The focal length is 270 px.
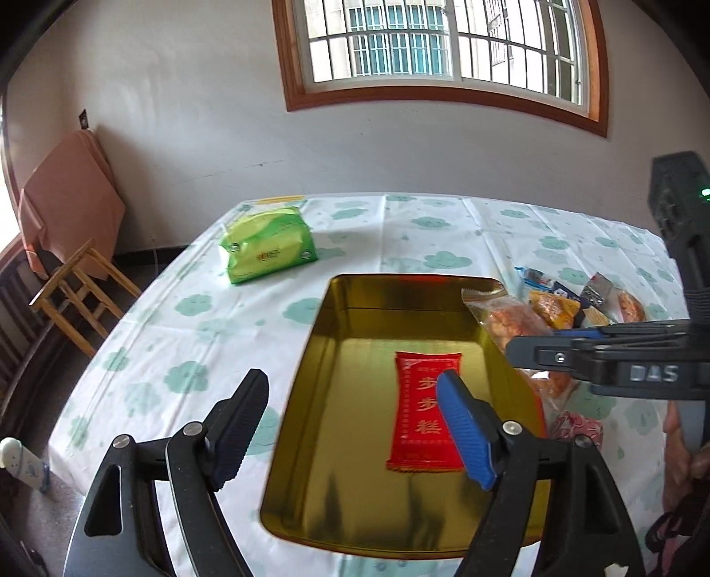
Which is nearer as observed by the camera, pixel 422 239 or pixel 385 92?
pixel 422 239

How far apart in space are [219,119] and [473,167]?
126.7cm

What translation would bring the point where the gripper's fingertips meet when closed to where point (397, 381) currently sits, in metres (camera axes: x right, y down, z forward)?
(0.039, 0.036, 0.104)

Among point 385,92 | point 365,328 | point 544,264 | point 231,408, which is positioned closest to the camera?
point 231,408

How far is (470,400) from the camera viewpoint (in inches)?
3.53

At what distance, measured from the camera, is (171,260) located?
173.0cm

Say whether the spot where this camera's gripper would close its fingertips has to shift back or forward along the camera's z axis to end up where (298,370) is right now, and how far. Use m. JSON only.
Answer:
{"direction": "forward", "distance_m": 0.061}

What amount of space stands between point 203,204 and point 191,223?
201mm

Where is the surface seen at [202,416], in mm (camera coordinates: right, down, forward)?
(-146, 110, 219)

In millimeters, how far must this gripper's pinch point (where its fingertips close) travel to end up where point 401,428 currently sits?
91

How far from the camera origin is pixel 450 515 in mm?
141

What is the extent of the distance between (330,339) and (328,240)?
0.729ft

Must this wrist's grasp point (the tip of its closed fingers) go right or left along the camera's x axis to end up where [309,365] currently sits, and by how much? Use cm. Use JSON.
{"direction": "left", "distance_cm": 3.5}

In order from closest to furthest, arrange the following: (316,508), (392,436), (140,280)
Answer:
(316,508) → (392,436) → (140,280)

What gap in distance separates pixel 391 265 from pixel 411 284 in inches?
4.09

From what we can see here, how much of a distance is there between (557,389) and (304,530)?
0.192 metres

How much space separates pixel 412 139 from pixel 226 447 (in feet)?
4.059

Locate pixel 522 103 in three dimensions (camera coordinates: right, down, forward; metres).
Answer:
(0.723, -0.847, 0.762)

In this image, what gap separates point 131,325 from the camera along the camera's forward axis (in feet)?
1.078

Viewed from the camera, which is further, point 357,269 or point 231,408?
point 357,269

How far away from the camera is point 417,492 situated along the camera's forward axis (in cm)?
15.9

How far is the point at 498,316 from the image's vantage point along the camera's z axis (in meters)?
0.159

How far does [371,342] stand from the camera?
27.1 centimetres

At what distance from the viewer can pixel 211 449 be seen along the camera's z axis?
0.065 m

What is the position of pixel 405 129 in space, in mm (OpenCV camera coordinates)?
(224, -736, 989)

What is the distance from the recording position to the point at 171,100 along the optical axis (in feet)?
3.154

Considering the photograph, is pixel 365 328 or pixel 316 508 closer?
pixel 316 508
